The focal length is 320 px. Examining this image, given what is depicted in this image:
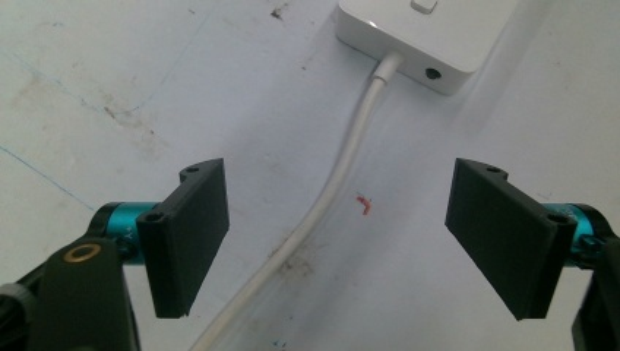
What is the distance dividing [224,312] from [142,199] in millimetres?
85

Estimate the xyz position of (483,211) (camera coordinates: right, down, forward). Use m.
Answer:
(0.050, 0.010, 0.092)

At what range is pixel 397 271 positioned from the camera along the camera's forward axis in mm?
178

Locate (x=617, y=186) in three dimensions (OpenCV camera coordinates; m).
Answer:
(0.174, 0.006, 0.179)

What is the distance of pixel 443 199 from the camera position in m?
0.18

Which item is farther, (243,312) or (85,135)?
(85,135)

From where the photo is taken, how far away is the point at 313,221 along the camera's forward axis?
0.18 metres

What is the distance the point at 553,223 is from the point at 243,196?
153 millimetres

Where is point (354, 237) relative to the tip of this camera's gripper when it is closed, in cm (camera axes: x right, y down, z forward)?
(1.6, 2.8, 6.9)

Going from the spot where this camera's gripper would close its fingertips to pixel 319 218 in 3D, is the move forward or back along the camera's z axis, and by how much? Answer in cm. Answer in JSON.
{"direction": "forward", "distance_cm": 7.1}

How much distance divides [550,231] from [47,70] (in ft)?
0.94

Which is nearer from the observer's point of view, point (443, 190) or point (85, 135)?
point (443, 190)

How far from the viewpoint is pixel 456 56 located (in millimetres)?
166

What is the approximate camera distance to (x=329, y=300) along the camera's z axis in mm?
178

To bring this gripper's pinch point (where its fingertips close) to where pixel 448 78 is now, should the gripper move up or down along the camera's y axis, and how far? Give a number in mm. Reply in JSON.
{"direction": "up", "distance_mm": 62}

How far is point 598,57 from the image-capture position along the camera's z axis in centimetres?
19.2

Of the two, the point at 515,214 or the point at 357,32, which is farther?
the point at 357,32

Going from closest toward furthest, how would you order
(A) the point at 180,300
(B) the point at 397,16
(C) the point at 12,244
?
(A) the point at 180,300 < (B) the point at 397,16 < (C) the point at 12,244

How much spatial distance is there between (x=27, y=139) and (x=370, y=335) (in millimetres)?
248

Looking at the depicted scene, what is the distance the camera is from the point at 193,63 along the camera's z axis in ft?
0.68

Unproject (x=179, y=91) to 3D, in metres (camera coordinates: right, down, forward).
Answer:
(-0.085, -0.055, 0.205)

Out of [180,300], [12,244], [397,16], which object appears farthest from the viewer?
[12,244]

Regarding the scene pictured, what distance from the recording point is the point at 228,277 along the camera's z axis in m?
0.18

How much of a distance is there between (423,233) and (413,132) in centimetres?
6.0

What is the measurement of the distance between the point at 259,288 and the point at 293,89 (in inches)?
4.77

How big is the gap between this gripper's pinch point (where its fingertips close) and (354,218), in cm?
7.5

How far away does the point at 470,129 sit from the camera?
0.19 metres
